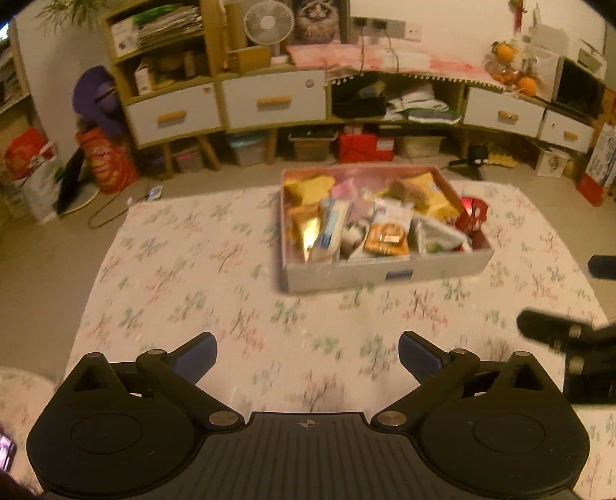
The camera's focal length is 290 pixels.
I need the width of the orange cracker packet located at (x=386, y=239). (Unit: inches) About 1.7 inches across.
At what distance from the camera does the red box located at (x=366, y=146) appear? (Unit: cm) Estimated at 106.1 centimeters.
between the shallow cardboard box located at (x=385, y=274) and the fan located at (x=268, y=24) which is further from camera The fan is the more distant one.
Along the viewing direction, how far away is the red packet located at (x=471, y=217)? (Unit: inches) Roughly 12.1 inches.
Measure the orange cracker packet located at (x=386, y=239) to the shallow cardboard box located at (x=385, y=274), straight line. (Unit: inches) Estimated: 1.5 inches.
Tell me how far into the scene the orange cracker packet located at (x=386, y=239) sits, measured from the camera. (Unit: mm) It's roughly 296 millimeters from the lens.
